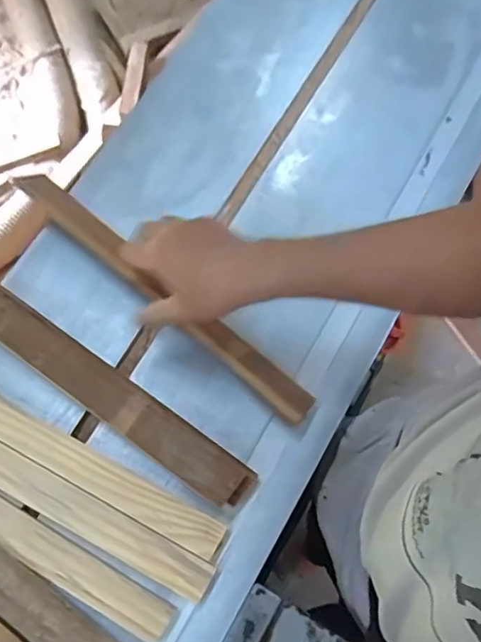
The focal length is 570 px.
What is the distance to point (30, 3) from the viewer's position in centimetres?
173.2

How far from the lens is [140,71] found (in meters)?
1.599

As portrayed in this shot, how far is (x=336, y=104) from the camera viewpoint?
0.696 meters

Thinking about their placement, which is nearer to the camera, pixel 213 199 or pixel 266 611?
pixel 266 611

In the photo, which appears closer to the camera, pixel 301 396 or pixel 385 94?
pixel 301 396

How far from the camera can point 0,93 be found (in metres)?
1.726

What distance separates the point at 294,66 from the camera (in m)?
0.736

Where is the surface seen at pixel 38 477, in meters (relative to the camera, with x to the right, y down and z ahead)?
(-0.185, 0.144, 0.501)

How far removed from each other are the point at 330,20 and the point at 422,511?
65.9 centimetres

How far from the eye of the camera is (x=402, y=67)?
28.89 inches

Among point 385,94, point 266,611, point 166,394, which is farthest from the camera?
point 385,94

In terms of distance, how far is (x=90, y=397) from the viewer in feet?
1.674

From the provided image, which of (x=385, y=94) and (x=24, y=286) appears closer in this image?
(x=24, y=286)

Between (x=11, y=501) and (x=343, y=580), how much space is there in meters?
0.345

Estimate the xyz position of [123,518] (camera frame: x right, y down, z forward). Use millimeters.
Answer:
(-107, 180, 492)

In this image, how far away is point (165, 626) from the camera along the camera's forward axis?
46.0 cm

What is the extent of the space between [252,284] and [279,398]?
0.403 ft

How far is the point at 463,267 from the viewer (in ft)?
1.398

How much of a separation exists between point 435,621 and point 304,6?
717mm

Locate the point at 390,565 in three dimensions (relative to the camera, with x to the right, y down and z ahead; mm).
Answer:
(111, 180, 393)

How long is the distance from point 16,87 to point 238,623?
5.481 ft

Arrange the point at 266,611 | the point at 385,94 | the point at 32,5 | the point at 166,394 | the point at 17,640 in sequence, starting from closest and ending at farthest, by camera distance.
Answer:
1. the point at 17,640
2. the point at 266,611
3. the point at 166,394
4. the point at 385,94
5. the point at 32,5

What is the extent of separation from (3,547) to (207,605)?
0.189m
